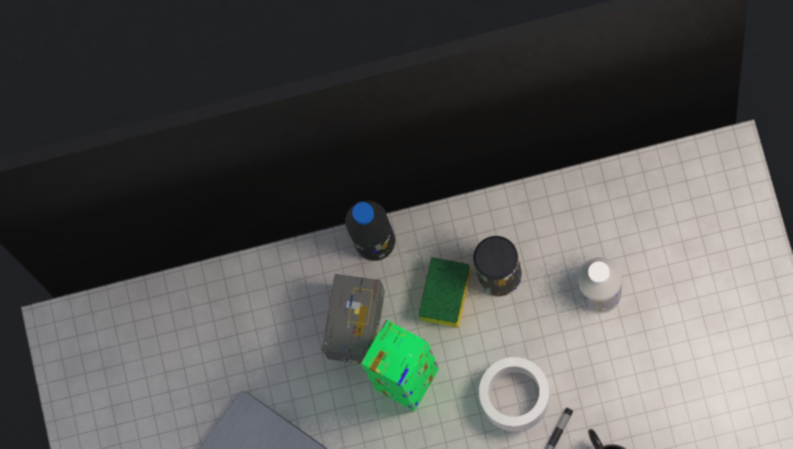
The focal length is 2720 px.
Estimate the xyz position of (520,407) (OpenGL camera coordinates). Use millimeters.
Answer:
(184, -272, -4041)

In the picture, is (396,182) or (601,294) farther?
(396,182)

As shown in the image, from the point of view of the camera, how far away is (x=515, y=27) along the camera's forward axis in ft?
12.529

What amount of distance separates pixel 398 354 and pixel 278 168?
424 millimetres

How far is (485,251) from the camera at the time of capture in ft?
13.054

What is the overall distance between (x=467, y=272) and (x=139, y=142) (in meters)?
0.544

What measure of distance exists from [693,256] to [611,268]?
17.3 cm

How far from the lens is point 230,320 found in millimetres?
4116

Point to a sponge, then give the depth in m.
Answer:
(444, 292), 4.054 m

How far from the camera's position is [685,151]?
411.3 centimetres

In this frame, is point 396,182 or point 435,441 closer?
point 435,441

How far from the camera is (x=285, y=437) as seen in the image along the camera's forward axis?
405.1 cm

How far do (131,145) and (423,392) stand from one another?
0.579 meters

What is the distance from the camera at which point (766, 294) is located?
404.8 cm

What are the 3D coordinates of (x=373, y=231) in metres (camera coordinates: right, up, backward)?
(-0.034, -0.010, -3.985)

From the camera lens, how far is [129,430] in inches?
160.97

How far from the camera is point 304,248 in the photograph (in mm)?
4132
